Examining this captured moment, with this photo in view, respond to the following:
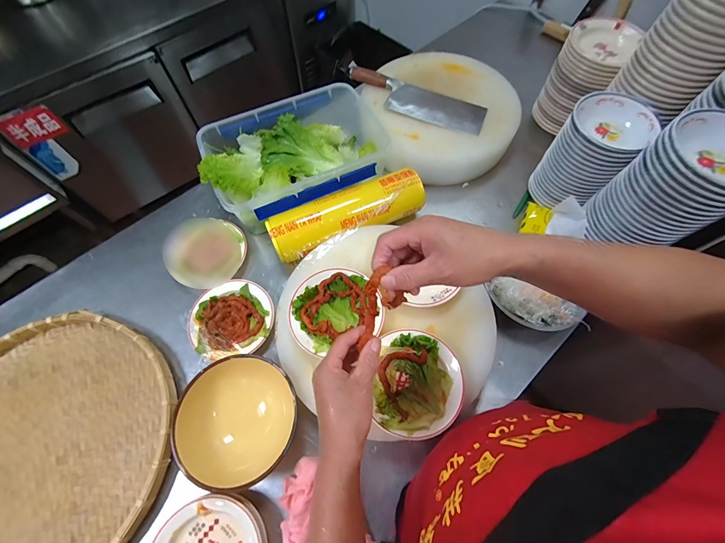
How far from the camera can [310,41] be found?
139.0cm

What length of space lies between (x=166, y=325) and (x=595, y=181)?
85.6 centimetres

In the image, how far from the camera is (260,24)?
1.617m

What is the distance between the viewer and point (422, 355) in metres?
0.497

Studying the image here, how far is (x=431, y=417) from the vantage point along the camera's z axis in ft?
1.466

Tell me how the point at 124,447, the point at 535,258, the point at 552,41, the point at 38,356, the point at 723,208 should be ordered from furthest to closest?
the point at 552,41 > the point at 38,356 > the point at 124,447 > the point at 723,208 > the point at 535,258

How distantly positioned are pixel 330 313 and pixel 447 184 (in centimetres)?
45.2

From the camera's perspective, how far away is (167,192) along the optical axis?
1684mm

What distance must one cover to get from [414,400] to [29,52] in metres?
1.585

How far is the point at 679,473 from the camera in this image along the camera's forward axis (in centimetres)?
17.2

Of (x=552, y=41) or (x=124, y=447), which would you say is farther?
(x=552, y=41)

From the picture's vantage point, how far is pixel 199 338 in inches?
22.23

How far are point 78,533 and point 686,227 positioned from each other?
1010mm

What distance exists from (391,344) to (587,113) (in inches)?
21.85

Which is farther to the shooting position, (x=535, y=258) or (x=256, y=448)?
(x=256, y=448)

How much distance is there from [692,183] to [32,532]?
3.471ft

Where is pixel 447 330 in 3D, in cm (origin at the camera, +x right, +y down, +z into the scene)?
(14.5, 10.1, 54.3)

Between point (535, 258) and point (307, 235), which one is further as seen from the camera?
point (307, 235)

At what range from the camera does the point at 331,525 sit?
0.268m

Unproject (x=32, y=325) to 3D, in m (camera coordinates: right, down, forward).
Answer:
(-0.584, 0.096, 0.561)

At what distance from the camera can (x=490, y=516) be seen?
223mm

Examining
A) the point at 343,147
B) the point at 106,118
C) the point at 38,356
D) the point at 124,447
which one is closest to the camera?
the point at 124,447

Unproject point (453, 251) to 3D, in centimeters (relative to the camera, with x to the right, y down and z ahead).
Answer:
(7.7, -1.7, 27.1)
